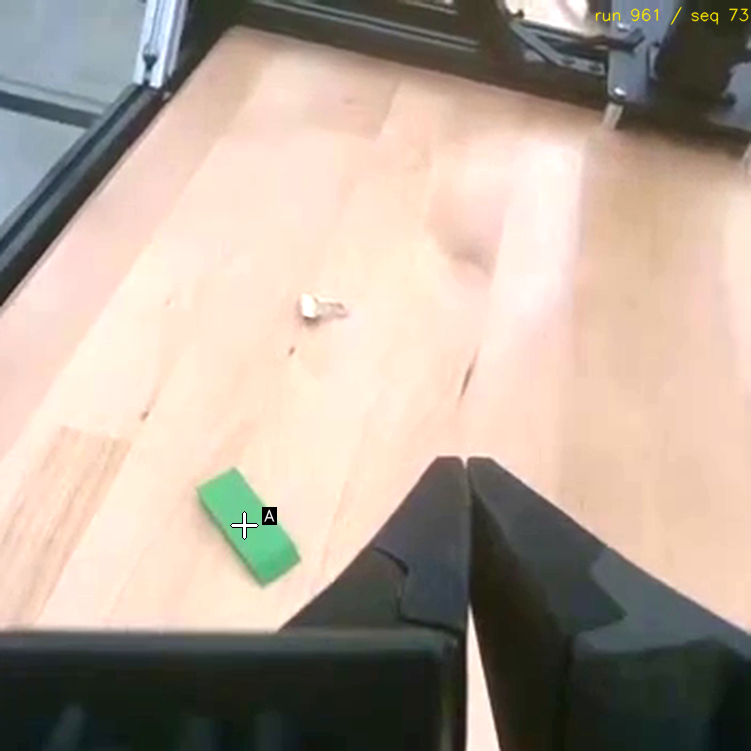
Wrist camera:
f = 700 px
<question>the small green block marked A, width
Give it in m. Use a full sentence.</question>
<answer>The width across the small green block marked A works out to 0.020 meters.</answer>
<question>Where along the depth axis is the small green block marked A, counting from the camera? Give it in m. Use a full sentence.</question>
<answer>Looking through the camera, the small green block marked A is about 0.281 meters away.</answer>
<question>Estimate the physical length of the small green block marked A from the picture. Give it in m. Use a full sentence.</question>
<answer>The true length of the small green block marked A, not its pixel size, is 0.051 meters.</answer>
